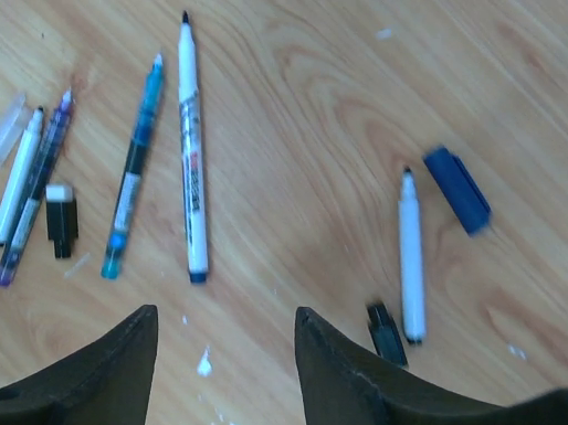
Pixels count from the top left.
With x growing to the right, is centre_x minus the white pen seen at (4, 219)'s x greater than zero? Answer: Yes
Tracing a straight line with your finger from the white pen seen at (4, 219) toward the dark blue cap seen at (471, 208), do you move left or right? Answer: Right
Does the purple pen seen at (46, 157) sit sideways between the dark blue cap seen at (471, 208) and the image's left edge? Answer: Yes
